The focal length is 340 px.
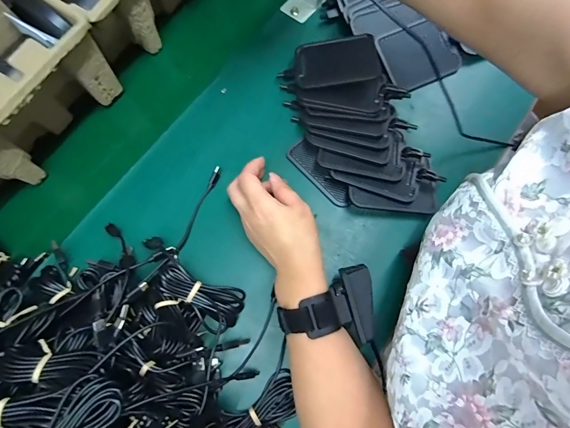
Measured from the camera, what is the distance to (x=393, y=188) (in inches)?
14.97

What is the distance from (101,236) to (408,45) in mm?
443

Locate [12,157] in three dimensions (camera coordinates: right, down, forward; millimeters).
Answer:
(-283, -58, 355)

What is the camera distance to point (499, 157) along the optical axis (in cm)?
41.8

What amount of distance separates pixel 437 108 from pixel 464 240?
24.1 centimetres

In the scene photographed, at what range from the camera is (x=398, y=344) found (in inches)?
10.26

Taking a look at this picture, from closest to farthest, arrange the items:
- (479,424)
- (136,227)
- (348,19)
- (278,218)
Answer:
(479,424)
(278,218)
(136,227)
(348,19)

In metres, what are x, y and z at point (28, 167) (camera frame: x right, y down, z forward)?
(-0.286, -0.052, 0.381)

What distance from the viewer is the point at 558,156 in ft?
0.70

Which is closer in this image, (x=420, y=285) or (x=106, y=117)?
(x=420, y=285)

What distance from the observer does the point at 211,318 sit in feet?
1.16

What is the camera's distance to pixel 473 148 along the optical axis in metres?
0.42

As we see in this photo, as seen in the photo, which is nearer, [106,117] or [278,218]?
[278,218]

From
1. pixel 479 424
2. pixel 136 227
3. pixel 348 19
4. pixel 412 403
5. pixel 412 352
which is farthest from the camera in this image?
pixel 348 19

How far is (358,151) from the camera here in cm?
39.1

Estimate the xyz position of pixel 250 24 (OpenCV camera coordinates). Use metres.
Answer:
(-0.053, -0.295, 0.533)

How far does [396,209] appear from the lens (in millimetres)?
379

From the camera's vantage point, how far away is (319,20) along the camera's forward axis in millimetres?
458

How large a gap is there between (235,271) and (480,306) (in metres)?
0.26

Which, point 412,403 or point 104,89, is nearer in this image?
point 412,403

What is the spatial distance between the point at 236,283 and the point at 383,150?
228 mm

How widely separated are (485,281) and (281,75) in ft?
1.09

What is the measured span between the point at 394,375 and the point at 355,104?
28.7 cm
